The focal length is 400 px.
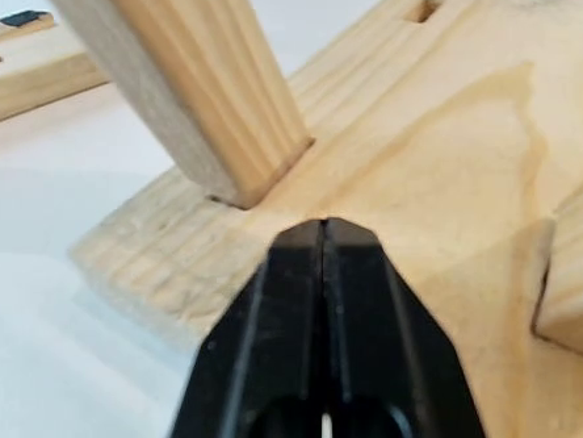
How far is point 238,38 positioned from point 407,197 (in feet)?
0.210

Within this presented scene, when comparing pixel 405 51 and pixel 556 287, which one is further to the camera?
pixel 405 51

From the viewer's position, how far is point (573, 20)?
6.88 inches

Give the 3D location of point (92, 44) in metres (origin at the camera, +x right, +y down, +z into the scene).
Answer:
(-0.047, -0.042, 0.098)

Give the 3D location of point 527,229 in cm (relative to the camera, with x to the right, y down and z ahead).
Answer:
(6.2, 0.3, 10.3)

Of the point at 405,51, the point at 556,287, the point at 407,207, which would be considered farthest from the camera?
the point at 405,51

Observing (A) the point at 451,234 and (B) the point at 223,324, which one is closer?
(B) the point at 223,324

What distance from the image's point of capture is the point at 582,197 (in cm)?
9.3

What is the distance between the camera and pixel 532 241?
10.0 centimetres

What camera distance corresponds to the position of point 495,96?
0.142 metres

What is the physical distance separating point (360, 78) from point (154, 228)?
0.099m

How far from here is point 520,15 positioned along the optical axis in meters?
0.181

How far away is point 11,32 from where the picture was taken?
248 millimetres

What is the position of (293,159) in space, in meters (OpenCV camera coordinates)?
(0.001, -0.019, 0.130)

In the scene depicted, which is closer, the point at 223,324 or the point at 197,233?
the point at 223,324

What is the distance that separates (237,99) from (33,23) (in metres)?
0.222

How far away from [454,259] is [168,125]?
82mm

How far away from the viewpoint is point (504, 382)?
7.9 centimetres

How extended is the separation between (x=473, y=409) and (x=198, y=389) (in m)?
0.039

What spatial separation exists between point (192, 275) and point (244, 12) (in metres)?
0.071

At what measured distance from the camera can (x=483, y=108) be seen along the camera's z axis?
138 mm

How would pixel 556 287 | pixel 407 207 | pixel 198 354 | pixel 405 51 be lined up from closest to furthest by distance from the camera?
pixel 198 354
pixel 556 287
pixel 407 207
pixel 405 51

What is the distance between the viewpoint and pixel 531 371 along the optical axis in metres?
0.080
